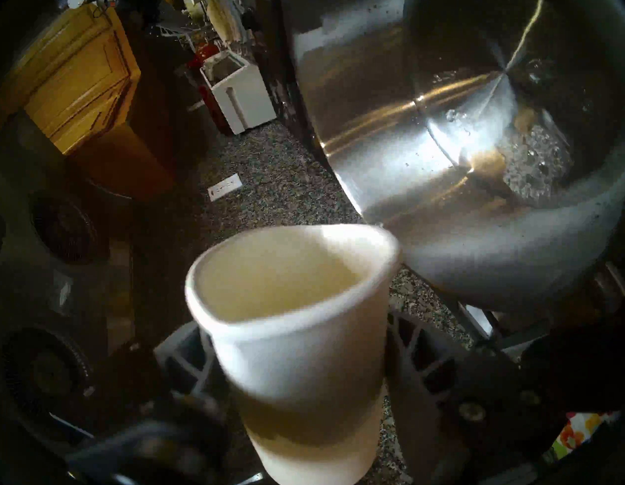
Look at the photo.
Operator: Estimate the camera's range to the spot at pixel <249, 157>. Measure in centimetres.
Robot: about 82.7cm
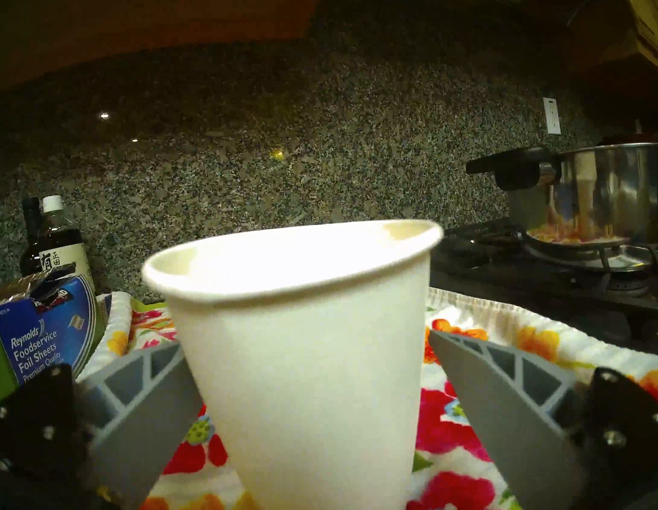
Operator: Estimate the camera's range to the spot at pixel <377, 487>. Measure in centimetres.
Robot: about 7.3cm
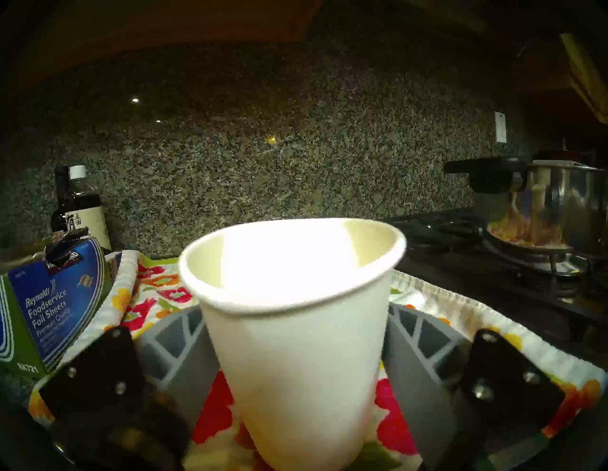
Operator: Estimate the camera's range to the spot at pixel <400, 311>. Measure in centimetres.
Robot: about 9.2cm
